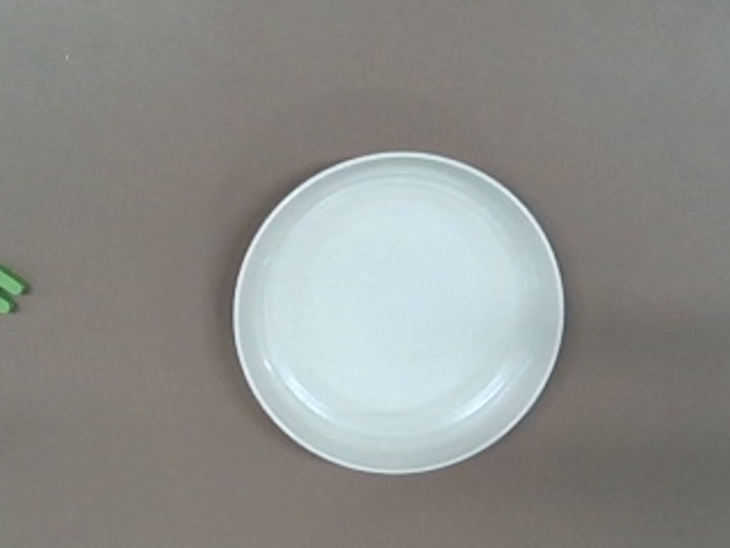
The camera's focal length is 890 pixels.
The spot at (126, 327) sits 55.0 cm from the camera.
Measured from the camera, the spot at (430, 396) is 56.1 cm away.
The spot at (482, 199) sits 52.7 cm from the camera.
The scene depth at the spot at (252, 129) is 53.0 cm.
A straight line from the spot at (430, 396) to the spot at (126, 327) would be 19.6 cm long.
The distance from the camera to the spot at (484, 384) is 55.8 cm.
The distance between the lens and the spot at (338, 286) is 54.5 cm.
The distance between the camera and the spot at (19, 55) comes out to 51.6 cm.
